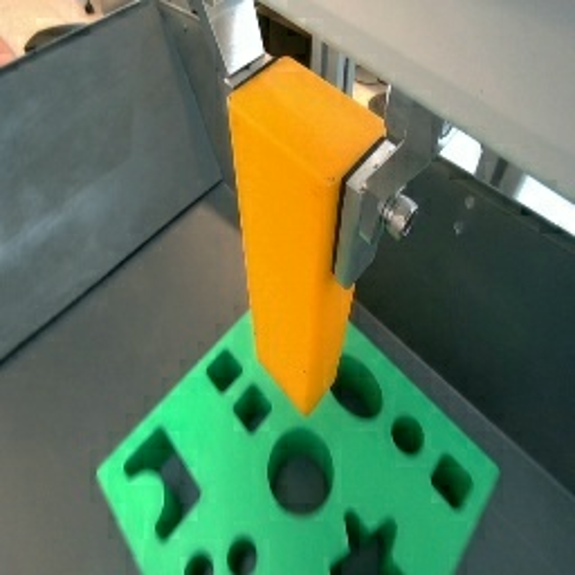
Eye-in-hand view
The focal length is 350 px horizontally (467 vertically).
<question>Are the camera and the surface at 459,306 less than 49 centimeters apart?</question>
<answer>Yes.</answer>
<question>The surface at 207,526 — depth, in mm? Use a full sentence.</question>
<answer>Looking through the camera, the surface at 207,526 is about 260 millimeters away.</answer>
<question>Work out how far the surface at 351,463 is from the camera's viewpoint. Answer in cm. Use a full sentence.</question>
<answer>Seen from the camera, the surface at 351,463 lies at a depth of 27.8 centimeters.</answer>
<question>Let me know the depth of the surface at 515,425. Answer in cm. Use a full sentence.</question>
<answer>From where the picture was taken, the surface at 515,425 is about 32.2 centimeters away.</answer>
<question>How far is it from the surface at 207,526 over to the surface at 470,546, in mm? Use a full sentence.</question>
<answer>The direct distance between the surface at 207,526 and the surface at 470,546 works out to 217 millimeters.</answer>
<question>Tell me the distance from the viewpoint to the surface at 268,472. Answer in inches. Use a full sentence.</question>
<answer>Seen from the camera, the surface at 268,472 lies at a depth of 11.1 inches.</answer>
